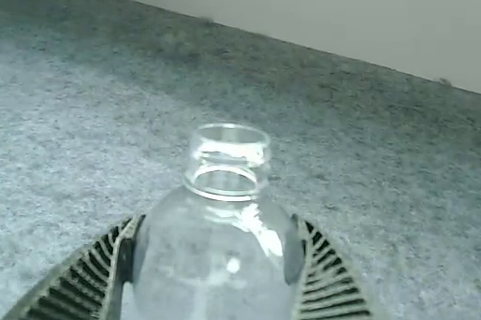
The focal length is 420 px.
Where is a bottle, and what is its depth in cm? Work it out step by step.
Location: (220, 252)
Edge pixels: (136, 244), (303, 250)
Apparent size = √((303 - 136)² + (250 - 244)²) = 167 px
Real size ≈ 4.1 cm
Distance from the camera = focal length · real size / apparent size = 420 · 4.1 / 167 = 10.3 cm
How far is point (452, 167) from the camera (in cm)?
30.6
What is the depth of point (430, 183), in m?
0.291
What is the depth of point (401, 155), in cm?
31.4
